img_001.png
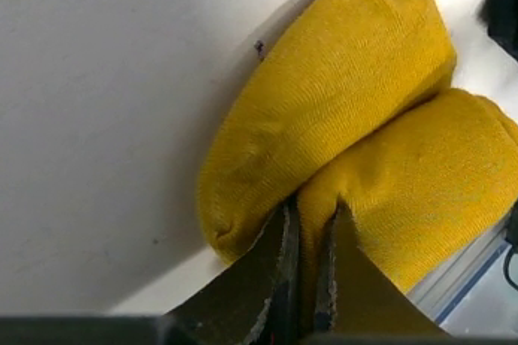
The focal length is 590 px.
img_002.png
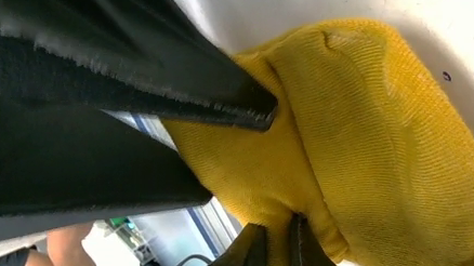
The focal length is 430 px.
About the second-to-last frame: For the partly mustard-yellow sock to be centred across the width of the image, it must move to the left.
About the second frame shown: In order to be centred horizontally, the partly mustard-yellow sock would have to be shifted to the left.
